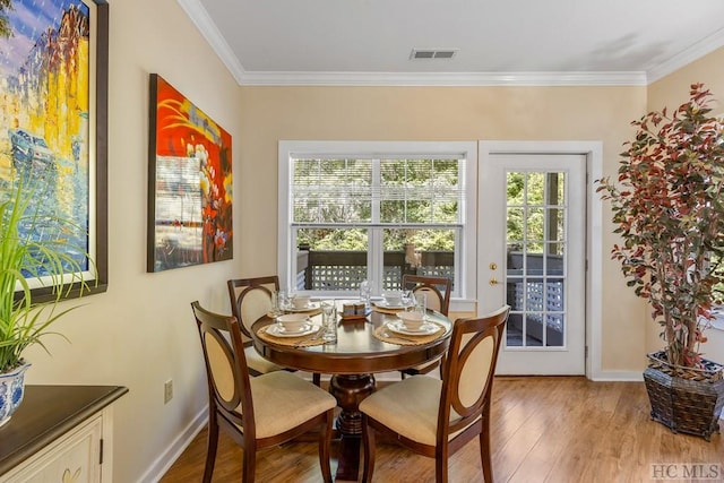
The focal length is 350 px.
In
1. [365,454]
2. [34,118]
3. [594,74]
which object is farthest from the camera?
[594,74]

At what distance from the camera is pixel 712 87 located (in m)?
2.65

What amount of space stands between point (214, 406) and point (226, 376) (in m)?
0.30

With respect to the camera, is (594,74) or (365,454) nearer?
(365,454)

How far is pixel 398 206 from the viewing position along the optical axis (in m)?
3.30

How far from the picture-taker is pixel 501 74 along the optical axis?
3.14 m

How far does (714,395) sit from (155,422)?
3.48 metres

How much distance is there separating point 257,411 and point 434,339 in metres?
0.93

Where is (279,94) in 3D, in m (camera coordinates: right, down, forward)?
(-0.75, -1.35, 3.21)

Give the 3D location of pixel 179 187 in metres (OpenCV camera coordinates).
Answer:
(-1.07, -0.32, 2.05)

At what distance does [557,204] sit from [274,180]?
2638mm

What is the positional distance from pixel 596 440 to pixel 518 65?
292 centimetres

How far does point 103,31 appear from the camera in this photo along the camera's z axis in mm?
1469

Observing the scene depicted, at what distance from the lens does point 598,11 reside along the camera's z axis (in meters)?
2.28

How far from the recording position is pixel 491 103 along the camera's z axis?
3.20 metres

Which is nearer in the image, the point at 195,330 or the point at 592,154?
the point at 195,330

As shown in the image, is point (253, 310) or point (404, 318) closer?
point (404, 318)

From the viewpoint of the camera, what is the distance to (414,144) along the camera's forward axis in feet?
10.5

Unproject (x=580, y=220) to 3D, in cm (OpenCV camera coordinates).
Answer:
(204, -20, 326)

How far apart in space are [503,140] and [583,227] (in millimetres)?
1102

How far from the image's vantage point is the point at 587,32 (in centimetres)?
251

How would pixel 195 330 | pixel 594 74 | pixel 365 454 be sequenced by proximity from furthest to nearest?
pixel 594 74
pixel 195 330
pixel 365 454

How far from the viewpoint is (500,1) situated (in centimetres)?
218
